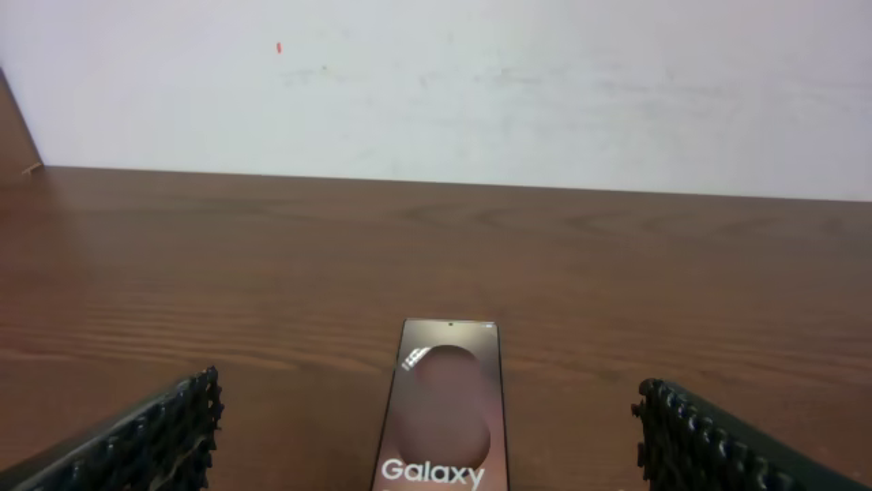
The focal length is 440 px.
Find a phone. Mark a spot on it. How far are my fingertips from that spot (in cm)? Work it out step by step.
Where the fingertips would meet: at (434, 403), depth ≈ 9.5 cm
Phone: at (443, 449), depth ≈ 26.2 cm
Forward = object depth - fingertip depth = 26.2 - 9.5 = 16.7 cm
Right of the fingertips ≈ 0.4 cm
Down from the fingertips ≈ 8.7 cm
Distance = √(forward² + right² + down²) = √(16.7² + 0.4² + 8.7²) = 18.8 cm
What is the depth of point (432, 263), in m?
0.441
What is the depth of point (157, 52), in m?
0.535
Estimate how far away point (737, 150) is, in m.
0.604
